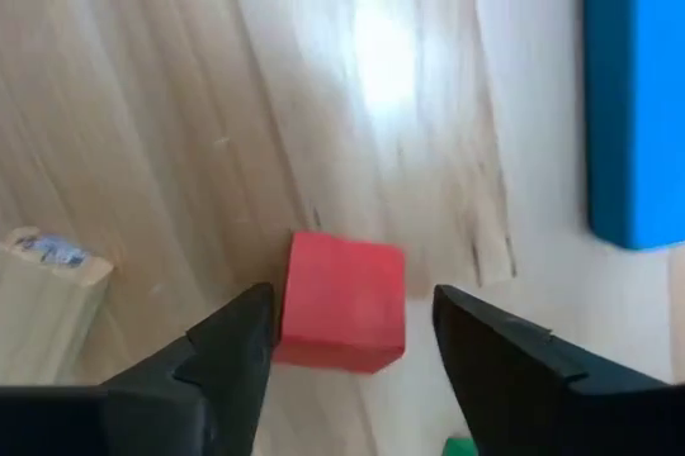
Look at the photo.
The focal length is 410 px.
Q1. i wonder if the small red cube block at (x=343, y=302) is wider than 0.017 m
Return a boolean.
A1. true

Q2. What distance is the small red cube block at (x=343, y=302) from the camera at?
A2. 0.099 m

